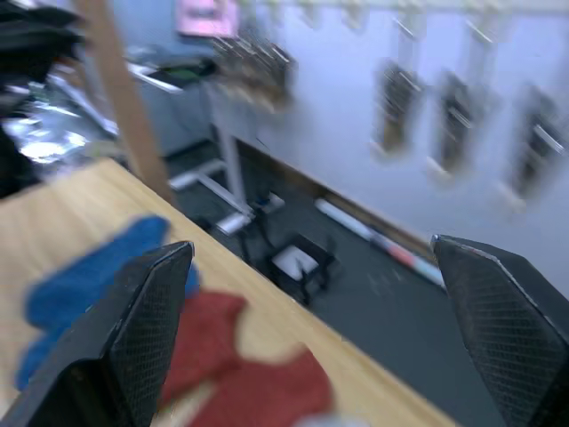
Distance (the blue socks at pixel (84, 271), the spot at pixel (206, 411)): 8.2in.
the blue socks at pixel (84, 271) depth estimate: 14.9in.
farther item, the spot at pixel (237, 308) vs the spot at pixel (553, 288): The spot at pixel (237, 308).
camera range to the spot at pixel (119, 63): 18.8in.
